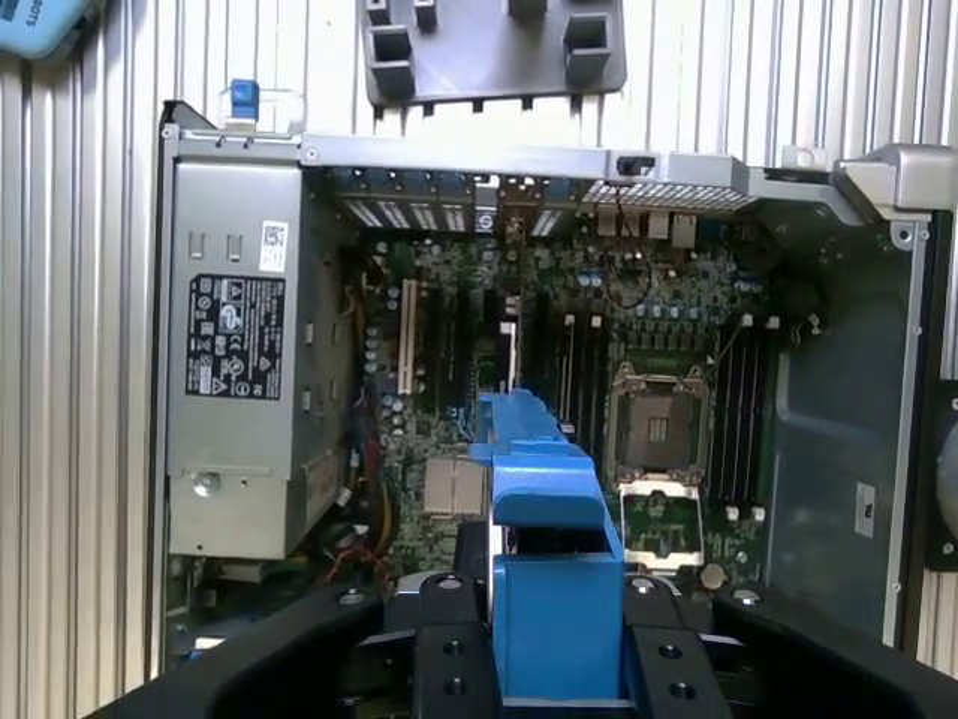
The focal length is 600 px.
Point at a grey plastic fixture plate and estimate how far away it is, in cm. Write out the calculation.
Position in the image: (434, 51)
Edges: (365, 53), (624, 53)
Size in pixels = 624 − 365 = 259 px
Physical size ≈ 20.4 cm
Distance = focal length × physical size ÷ size in pixels = 600 × 20.4 ÷ 259 = 47.3 cm
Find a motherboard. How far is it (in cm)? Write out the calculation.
Position in the image: (633, 321)
Edges: (364, 383), (766, 404)
Size in pixels = √((766 − 364)² + (404 − 383)²) = 403 px
Physical size ≈ 31.6 cm
Distance = focal length × physical size ÷ size in pixels = 600 × 31.6 ÷ 403 = 47.0 cm
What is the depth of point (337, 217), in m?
0.38
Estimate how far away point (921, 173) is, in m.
0.31
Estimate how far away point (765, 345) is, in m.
0.47
